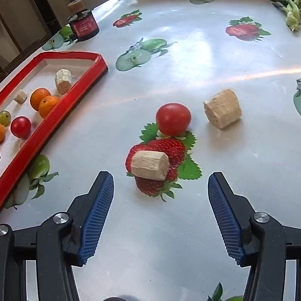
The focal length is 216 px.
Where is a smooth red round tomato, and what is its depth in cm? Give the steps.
Pixel: (173, 119)
Endpoints: (156, 119), (191, 119)
Size in pixels = 191 − 156 = 35 px
Physical size ≈ 3.3 cm
Distance = focal length × physical size ÷ size in pixels = 216 × 3.3 ÷ 35 = 20.4 cm
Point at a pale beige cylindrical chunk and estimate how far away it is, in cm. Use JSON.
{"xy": [150, 165], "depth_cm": 17.6}
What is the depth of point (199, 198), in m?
0.169
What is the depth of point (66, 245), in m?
0.064
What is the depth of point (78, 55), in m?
0.339
